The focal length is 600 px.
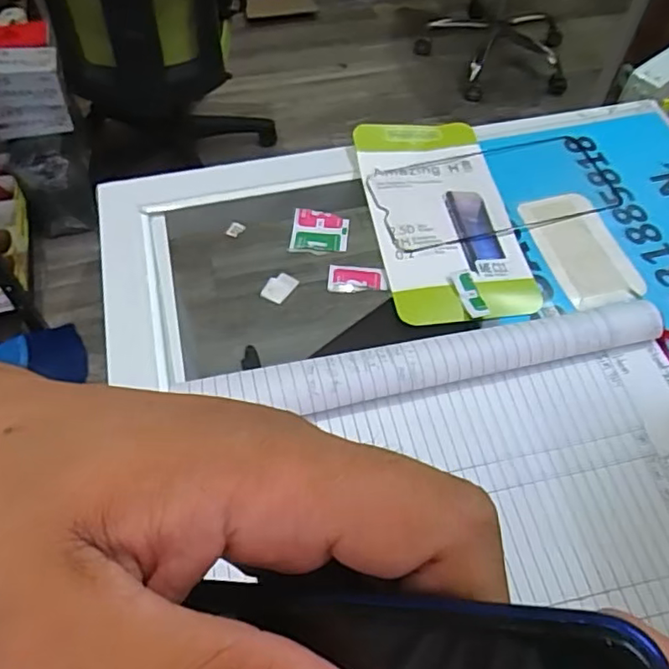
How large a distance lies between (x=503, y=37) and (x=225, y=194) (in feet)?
7.021

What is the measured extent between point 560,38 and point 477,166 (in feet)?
7.187

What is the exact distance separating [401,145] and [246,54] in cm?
221.9

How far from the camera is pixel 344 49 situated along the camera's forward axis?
232.3 centimetres

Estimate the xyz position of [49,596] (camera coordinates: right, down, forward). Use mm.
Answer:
(-49, 45, 103)

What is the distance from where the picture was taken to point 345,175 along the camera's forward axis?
0.401m

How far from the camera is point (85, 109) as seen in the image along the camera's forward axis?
1946mm

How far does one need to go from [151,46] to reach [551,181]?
51.82 inches

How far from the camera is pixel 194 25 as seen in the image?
4.443ft

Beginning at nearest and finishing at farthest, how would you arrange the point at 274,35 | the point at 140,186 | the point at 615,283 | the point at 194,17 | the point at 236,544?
the point at 236,544, the point at 615,283, the point at 140,186, the point at 194,17, the point at 274,35

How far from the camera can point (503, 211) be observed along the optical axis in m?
0.384

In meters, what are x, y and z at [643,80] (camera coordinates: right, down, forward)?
(0.230, -0.189, 0.445)

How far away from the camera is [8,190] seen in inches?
60.68

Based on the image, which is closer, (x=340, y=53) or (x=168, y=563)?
(x=168, y=563)

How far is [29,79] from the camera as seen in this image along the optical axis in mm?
1438

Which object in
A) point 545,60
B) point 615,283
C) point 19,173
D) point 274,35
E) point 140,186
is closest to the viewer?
point 615,283

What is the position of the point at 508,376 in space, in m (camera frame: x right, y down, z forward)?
(0.088, 0.021, 0.304)

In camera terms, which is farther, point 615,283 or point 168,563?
point 615,283

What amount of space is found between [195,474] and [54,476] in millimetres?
27

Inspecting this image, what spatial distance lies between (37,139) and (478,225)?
1.589m

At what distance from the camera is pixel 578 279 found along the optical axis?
1.160 feet

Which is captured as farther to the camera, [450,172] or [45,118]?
[45,118]

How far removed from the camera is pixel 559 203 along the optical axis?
386mm
